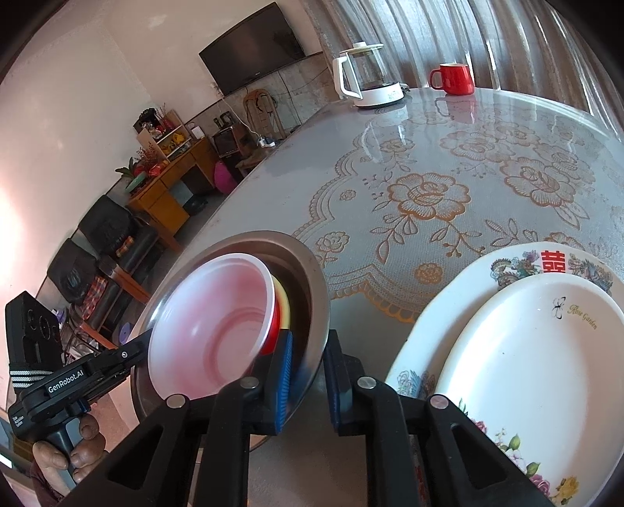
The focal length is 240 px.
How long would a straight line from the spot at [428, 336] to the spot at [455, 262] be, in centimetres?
9.1 cm
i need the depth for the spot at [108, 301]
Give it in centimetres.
170.1 cm
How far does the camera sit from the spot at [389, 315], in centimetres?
15.9 cm
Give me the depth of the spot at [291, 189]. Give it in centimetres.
33.4 cm
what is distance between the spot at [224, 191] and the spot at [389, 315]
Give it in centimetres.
281.4 cm
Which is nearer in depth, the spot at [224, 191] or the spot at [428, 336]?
the spot at [428, 336]
